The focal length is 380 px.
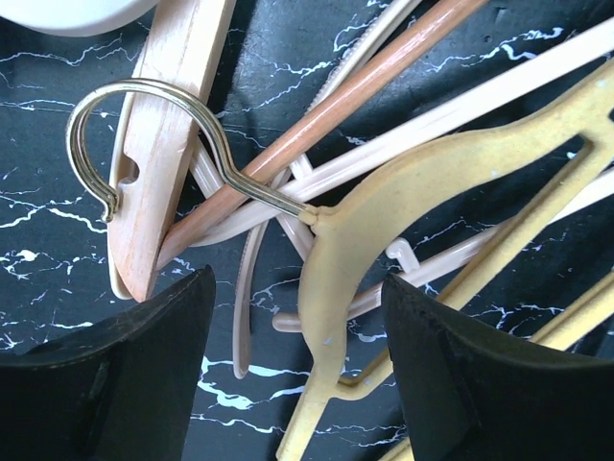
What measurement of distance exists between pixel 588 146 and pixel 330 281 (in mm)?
99

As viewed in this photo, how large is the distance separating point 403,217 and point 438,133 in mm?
30

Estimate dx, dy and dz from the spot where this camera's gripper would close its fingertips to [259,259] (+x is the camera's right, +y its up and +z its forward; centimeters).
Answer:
(-1.7, 0.6, 2.8)

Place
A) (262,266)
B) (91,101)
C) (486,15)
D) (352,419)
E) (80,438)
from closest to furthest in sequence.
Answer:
(80,438), (91,101), (486,15), (262,266), (352,419)

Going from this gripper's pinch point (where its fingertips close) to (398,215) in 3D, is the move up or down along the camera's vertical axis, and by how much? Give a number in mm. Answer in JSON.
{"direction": "up", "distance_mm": 25}

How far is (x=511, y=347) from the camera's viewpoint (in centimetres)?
7.6

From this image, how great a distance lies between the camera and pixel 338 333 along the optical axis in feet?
0.51

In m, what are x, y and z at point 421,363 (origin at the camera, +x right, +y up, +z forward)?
(0.031, -0.033, 0.095)

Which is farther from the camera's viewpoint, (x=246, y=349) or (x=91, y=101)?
(x=246, y=349)

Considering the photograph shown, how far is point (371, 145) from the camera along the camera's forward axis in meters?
0.13

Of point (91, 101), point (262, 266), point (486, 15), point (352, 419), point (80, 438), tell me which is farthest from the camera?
point (352, 419)

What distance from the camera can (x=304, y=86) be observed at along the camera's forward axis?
0.480 feet

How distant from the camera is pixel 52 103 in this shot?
14.7 cm

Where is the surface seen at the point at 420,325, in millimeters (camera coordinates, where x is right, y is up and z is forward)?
(31, -24, 97)

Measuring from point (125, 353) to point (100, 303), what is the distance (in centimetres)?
13.0

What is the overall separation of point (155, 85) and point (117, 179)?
0.04 m

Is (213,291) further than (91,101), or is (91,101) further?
(213,291)

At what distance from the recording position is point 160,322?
9.3 centimetres

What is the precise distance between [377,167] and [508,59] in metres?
0.07

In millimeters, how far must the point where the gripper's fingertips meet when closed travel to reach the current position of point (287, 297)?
40

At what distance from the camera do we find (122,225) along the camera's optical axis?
133 millimetres

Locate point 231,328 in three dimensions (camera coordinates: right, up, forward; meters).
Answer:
(-0.035, -0.049, 0.194)

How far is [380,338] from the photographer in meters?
0.20

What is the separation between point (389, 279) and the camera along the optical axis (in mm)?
134

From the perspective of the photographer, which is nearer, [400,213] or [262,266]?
[400,213]

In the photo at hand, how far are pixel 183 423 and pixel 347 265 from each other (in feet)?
0.24

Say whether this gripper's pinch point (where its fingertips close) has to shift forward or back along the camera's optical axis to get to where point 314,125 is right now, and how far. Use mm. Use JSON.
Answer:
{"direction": "back", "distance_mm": 28}
